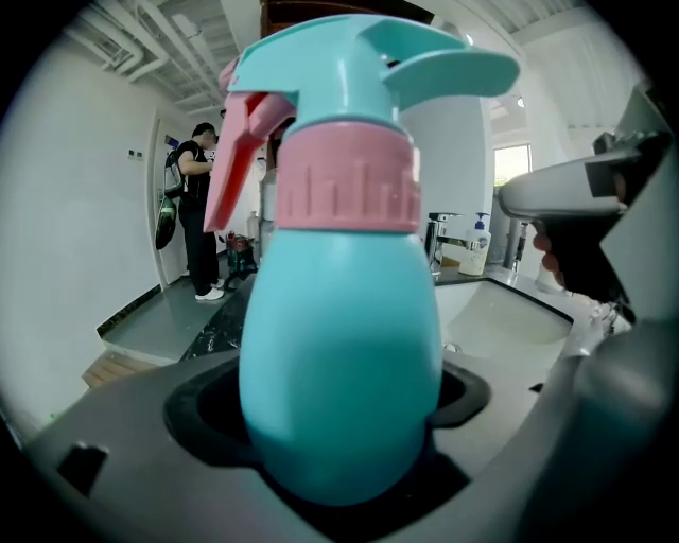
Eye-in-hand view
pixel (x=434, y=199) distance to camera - 1.06 m.
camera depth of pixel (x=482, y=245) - 0.39 m.
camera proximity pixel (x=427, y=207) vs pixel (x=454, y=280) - Pixel (x=454, y=280).
